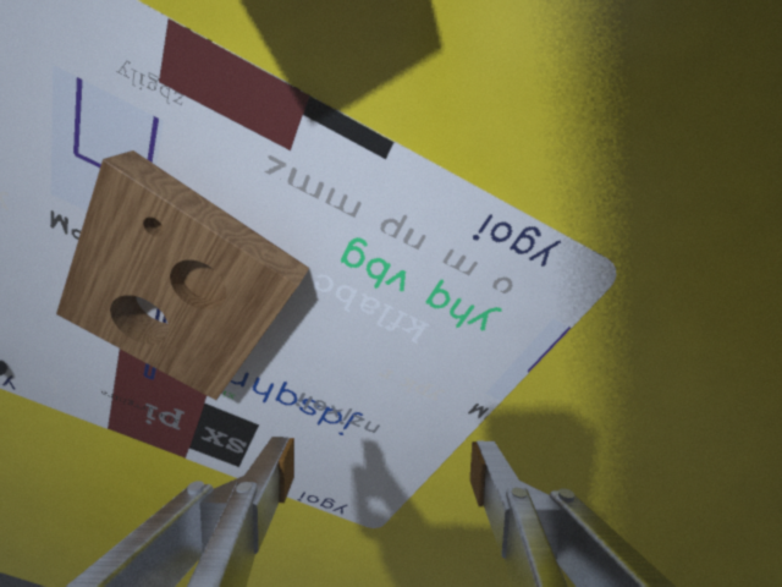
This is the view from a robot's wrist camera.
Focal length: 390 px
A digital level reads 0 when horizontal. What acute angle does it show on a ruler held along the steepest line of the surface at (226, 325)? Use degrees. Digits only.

0

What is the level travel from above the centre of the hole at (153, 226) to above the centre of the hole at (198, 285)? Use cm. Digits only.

3.6

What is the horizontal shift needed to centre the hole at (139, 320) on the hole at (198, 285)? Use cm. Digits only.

4.9

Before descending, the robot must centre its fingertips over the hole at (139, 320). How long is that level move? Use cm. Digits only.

15.0

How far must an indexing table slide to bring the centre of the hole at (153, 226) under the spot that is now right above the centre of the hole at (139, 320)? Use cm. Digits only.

6.4

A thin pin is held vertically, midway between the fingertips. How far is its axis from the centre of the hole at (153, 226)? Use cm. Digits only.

14.0

